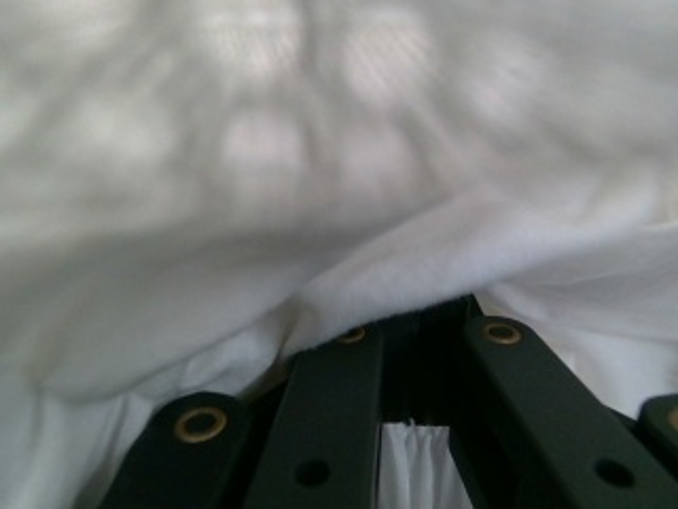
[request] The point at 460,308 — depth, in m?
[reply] 0.083m
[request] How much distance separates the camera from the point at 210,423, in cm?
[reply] 6.0cm
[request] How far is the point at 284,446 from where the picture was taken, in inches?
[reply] 2.1in
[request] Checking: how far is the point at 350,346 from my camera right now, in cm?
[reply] 7.1cm
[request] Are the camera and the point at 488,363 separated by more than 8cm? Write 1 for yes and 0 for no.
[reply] 0
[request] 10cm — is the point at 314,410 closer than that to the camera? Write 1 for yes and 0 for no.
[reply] 1
